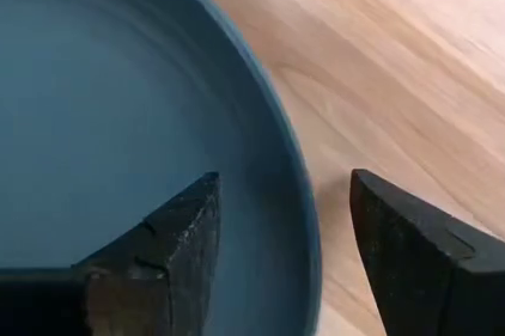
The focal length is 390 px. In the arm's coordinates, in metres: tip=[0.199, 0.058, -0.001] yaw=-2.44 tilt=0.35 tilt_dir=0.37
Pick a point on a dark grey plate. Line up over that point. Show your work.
Dark grey plate: pixel (66, 90)
Spot straight below the gripper: (294, 178)
Gap right in the picture ≈ -0.074 m
Gap up in the picture ≈ 0.024 m
Picture right, in the arm's axes = (cos(yaw), sin(yaw)) = (cos(-2.44), sin(-2.44)) = (-0.764, -0.645)
Picture up, in the arm's axes = (-sin(yaw), cos(yaw)) = (0.645, -0.764)
Move = gap right × picture right + gap up × picture up = -0.074 × (-0.764, -0.645) + 0.024 × (0.645, -0.764) = (0.072, 0.029) m
New position = tip + move = (0.199, 0.058) + (0.072, 0.029) = (0.271, 0.087) m
Length of the move = √(0.072² + 0.029²) = 0.078 m
Already lined up (within 0.02 m)? 0.078 ≥ 0.02, so no
